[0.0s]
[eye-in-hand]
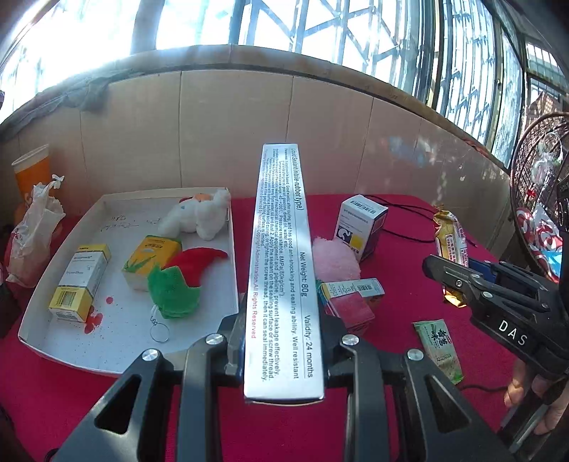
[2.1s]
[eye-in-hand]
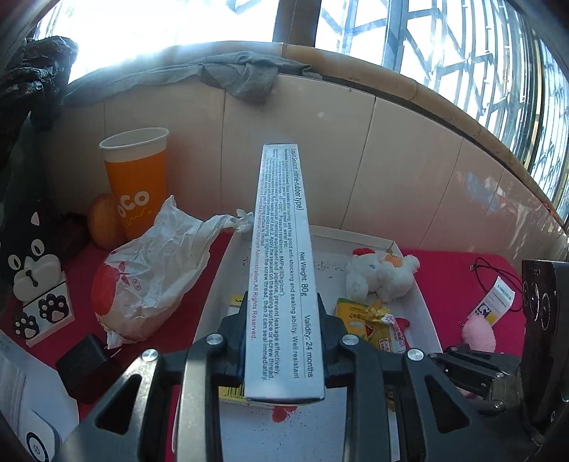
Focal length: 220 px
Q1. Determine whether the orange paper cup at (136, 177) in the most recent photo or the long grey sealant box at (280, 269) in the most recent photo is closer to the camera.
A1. long grey sealant box

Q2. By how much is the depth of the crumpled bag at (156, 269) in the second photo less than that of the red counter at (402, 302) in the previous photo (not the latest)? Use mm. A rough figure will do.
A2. 89

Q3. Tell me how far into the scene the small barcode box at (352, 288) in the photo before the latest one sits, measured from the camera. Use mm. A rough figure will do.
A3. 212

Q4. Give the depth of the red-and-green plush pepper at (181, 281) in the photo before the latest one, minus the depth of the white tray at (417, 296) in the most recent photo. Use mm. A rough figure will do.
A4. -69

